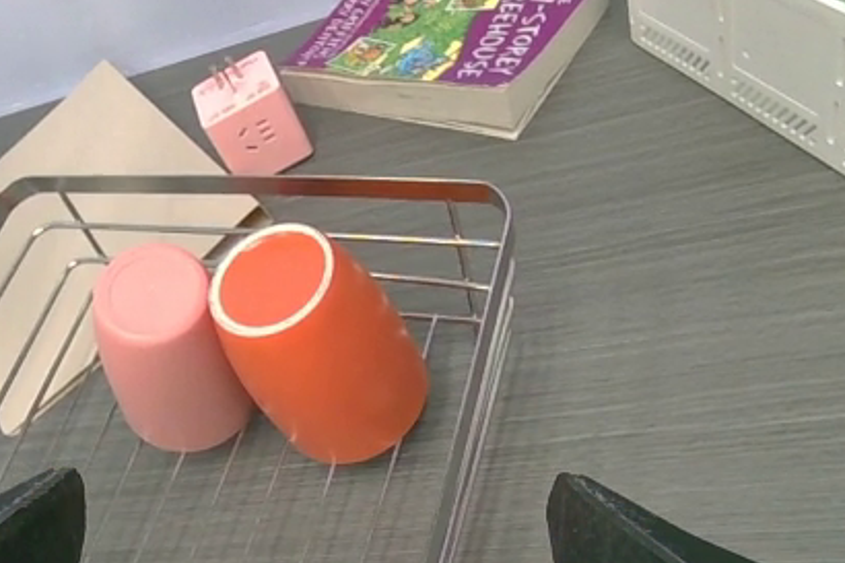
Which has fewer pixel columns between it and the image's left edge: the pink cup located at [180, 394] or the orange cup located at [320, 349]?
the pink cup
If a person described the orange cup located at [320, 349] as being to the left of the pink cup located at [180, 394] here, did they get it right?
no
